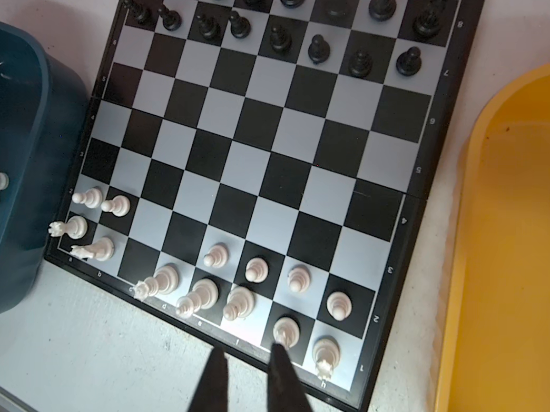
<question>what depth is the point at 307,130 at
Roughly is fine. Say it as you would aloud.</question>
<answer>two hundred fifty-eight millimetres</answer>
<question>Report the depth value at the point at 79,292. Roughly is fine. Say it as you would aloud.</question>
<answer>three hundred sixteen millimetres</answer>
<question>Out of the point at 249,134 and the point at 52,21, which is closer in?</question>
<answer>the point at 249,134</answer>
